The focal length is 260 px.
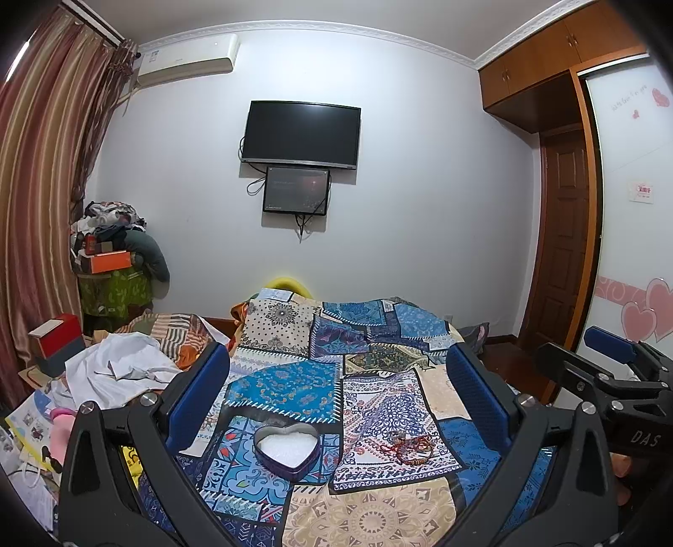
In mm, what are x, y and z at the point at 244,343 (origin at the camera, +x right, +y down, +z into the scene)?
(-292, 225, 751)

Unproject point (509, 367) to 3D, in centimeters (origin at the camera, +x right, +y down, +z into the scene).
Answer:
(136.6, 76.4, 161.8)

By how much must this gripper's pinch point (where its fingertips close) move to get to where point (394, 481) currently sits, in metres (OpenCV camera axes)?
(0.070, 0.223, 0.102)

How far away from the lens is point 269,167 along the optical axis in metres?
1.48

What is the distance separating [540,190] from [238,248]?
2559 millimetres

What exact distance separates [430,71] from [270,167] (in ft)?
4.94

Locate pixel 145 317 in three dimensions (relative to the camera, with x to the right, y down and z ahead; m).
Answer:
(-0.941, 0.226, 0.995)

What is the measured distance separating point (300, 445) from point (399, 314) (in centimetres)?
77.5

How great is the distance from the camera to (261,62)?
1370 millimetres

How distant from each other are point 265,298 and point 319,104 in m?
1.31

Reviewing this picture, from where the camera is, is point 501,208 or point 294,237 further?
point 501,208

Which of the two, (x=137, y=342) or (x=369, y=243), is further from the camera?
(x=369, y=243)

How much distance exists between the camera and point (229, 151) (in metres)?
1.49

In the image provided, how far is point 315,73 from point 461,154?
123.5cm

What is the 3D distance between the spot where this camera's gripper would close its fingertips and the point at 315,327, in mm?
747

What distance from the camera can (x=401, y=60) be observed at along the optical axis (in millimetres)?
1477

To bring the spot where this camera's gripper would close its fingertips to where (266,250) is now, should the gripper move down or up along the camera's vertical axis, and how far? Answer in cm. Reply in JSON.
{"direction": "up", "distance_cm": 16.7}

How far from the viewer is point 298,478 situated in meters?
0.27

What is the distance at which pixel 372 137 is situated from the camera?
1.58 m

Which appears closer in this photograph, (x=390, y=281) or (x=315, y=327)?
(x=315, y=327)

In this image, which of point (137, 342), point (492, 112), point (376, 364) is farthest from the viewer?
point (492, 112)

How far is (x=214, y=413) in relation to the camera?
0.38 meters

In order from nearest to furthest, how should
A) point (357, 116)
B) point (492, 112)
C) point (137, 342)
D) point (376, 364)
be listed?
point (376, 364)
point (137, 342)
point (357, 116)
point (492, 112)

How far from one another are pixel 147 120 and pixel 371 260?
2.05 meters

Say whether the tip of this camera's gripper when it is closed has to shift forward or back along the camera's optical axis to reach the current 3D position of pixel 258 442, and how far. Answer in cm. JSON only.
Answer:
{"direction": "forward", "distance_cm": 18.6}

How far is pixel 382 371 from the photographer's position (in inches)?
22.66

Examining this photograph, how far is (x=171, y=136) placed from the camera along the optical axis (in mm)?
1397
